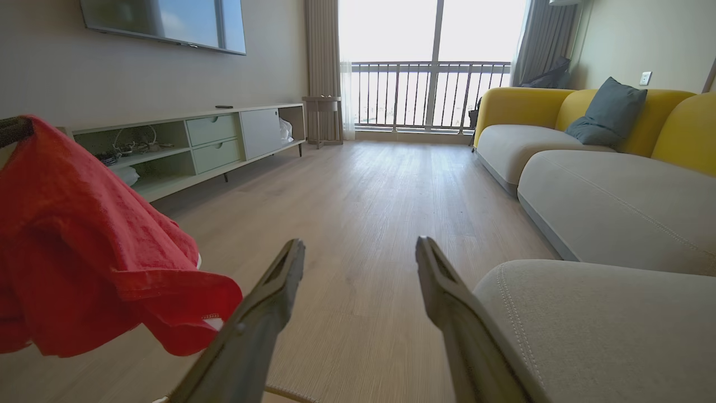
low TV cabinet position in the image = [212, 140]
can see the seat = YES.
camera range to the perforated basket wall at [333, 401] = Not found.
